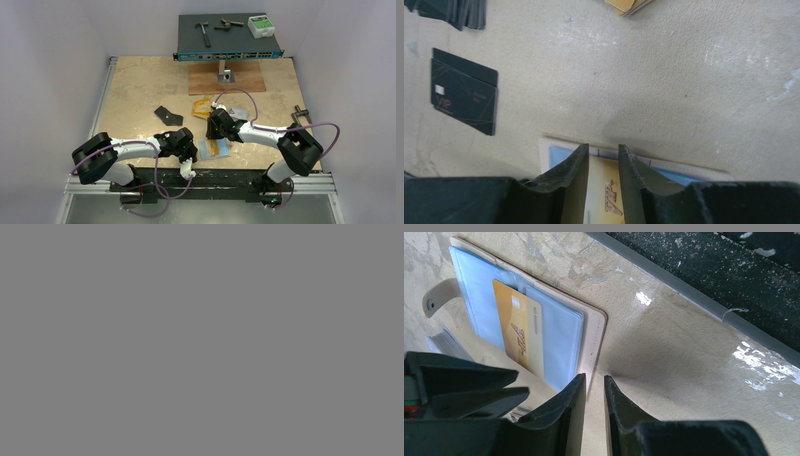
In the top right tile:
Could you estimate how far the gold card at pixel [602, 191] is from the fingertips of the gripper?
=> I'd put it at 4.6 centimeters.
